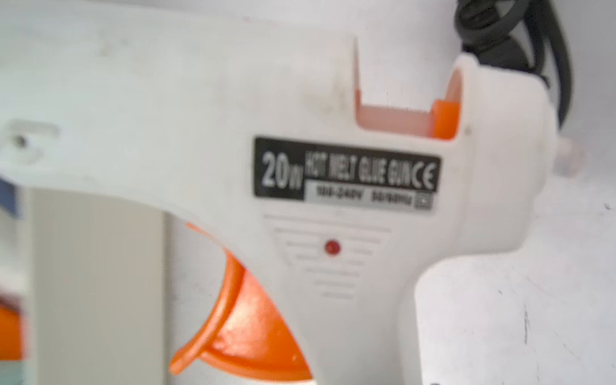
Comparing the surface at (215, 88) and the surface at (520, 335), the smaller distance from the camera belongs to the surface at (215, 88).
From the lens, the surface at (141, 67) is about 0.065 m away.
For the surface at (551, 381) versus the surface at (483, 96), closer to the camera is the surface at (483, 96).
